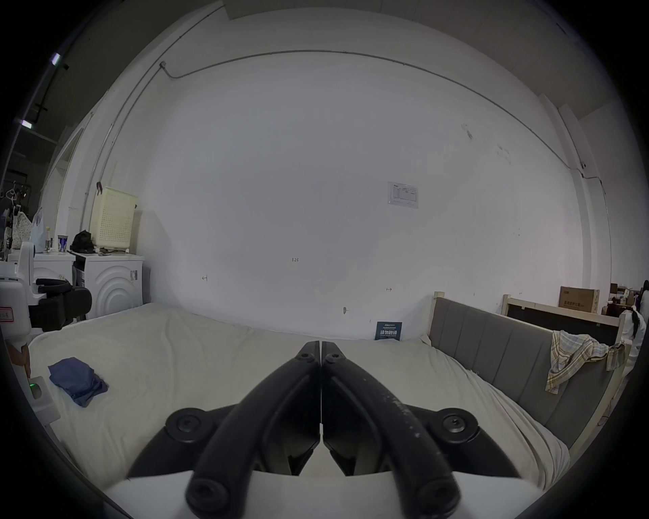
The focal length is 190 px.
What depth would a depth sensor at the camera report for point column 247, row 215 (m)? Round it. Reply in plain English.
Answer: 1.18 m.
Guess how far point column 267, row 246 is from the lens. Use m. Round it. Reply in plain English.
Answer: Estimated at 1.17 m.
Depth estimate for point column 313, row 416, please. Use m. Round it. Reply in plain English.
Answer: That's 0.08 m.
